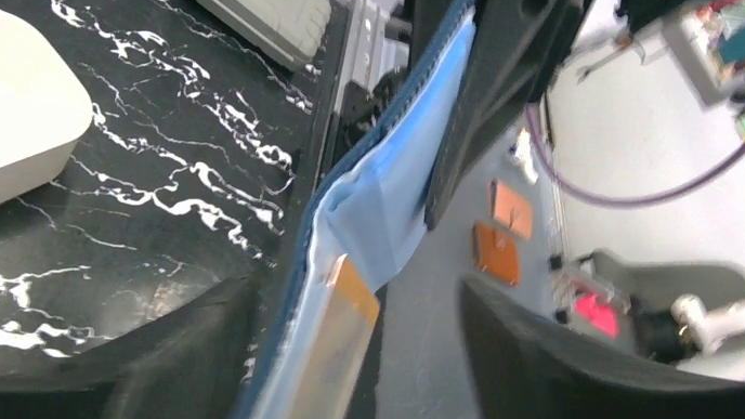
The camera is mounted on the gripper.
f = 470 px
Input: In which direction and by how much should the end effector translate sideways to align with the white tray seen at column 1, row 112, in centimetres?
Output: Left: 27.9 centimetres
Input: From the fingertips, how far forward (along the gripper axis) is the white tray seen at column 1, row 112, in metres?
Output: About 0.216 metres
